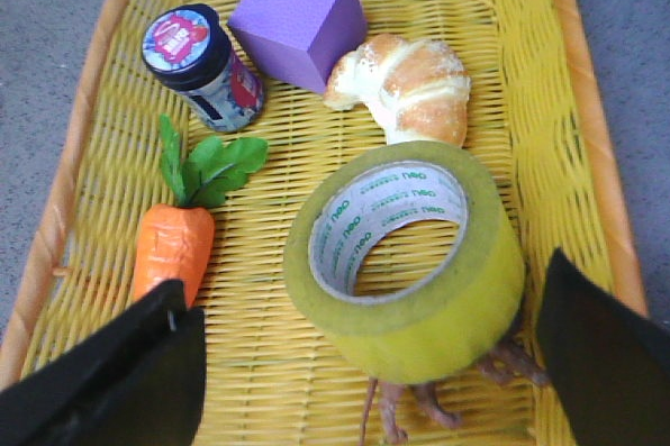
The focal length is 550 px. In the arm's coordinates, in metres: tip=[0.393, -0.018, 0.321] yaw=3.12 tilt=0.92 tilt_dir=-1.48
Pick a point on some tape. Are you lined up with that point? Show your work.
Tape: at (418, 334)
Going straight down, the gripper lands at: (428, 428)
Offset right in the image ≈ 0.002 m
Offset up in the image ≈ 0.026 m
Image right, in the arm's axes = (cos(yaw), sin(yaw)) = (cos(3.12), sin(3.12)) = (-1.000, 0.022)
Image up, in the arm's axes = (-sin(yaw), cos(yaw)) = (-0.022, -1.000)
Move = offset right · image right + offset up · image up = 0.002 · (-1.000, 0.022) + 0.026 · (-0.022, -1.000) = (-0.003, -0.026) m
Target = tip + move = (0.393, -0.018) + (-0.003, -0.026) = (0.390, -0.044) m
Distance to move = √((-0.003)² + (-0.026)²) = 0.026 m
Lined up (within 0.02 m)? 0.026 ≥ 0.02, so no
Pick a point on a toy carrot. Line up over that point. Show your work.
Toy carrot: at (175, 233)
Going straight down, the gripper lands at: (428, 428)
Offset right in the image ≈ -0.130 m
Offset up in the image ≈ 0.097 m
Image right, in the arm's axes = (cos(yaw), sin(yaw)) = (cos(3.12), sin(3.12)) = (-1.000, 0.022)
Image up, in the arm's axes = (-sin(yaw), cos(yaw)) = (-0.022, -1.000)
Move = offset right · image right + offset up · image up = -0.130 · (-1.000, 0.022) + 0.097 · (-0.022, -1.000) = (0.128, -0.100) m
Target = tip + move = (0.393, -0.018) + (0.128, -0.100) = (0.521, -0.118) m
Distance to move = √(0.128² + (-0.100)²) = 0.162 m
Already lined up (within 0.02 m)? 0.162 ≥ 0.02, so no
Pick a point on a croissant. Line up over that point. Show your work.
Croissant: at (410, 83)
Going straight down, the gripper lands at: (428, 428)
Offset right in the image ≈ 0.007 m (measured parallel to the ground, though from here the point appears left of the landing spot)
Offset up in the image ≈ 0.174 m
Image right, in the arm's axes = (cos(yaw), sin(yaw)) = (cos(3.12), sin(3.12)) = (-1.000, 0.022)
Image up, in the arm's axes = (-sin(yaw), cos(yaw)) = (-0.022, -1.000)
Move = offset right · image right + offset up · image up = 0.007 · (-1.000, 0.022) + 0.174 · (-0.022, -1.000) = (-0.011, -0.174) m
Target = tip + move = (0.393, -0.018) + (-0.011, -0.174) = (0.382, -0.192) m
Distance to move = √((-0.011)² + (-0.174)²) = 0.174 m
Already lined up (within 0.02 m)? 0.174 ≥ 0.02, so no
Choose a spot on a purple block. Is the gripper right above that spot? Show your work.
Purple block: at (298, 18)
Going straight down, the gripper lands at: (428, 428)
Offset right in the image ≈ -0.057 m
Offset up in the image ≈ 0.216 m
Image right, in the arm's axes = (cos(yaw), sin(yaw)) = (cos(3.12), sin(3.12)) = (-1.000, 0.022)
Image up, in the arm's axes = (-sin(yaw), cos(yaw)) = (-0.022, -1.000)
Move = offset right · image right + offset up · image up = -0.057 · (-1.000, 0.022) + 0.216 · (-0.022, -1.000) = (0.052, -0.217) m
Target = tip + move = (0.393, -0.018) + (0.052, -0.217) = (0.445, -0.235) m
Distance to move = √(0.052² + (-0.217)²) = 0.223 m
Lined up (within 0.02 m)? 0.223 ≥ 0.02, so no
